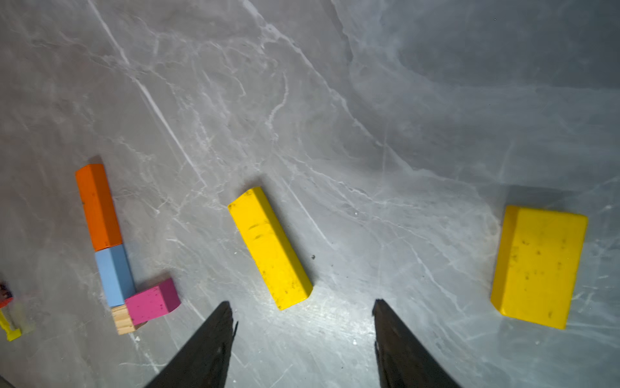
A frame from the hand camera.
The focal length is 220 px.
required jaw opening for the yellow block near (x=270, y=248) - 3.2 cm.
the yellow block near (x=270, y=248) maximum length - 9.0 cm.
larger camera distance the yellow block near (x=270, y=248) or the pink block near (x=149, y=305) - The pink block.
